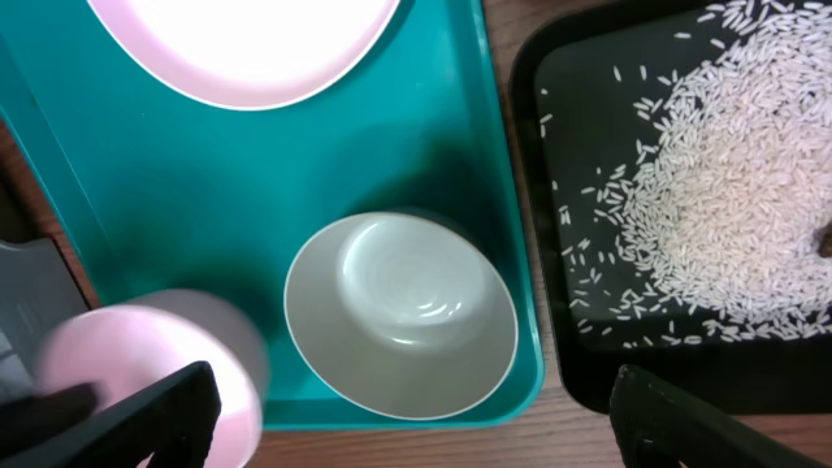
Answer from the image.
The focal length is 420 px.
[request] Estimate how far the black tray near (755, 377) sits to the left or right of the gripper tips. Answer in a sentence.
[reply] The lateral shift required before the jaws line up with the black tray near (755, 377) is 0.183 m to the right.
[request] How far past the fingertips, in the pointing direction, is the black tray near (755, 377)? Answer in a sentence.
[reply] Ignoring sideways offset, the black tray near (755, 377) is ahead of the fingertips along the tool axis by 0.100 m.
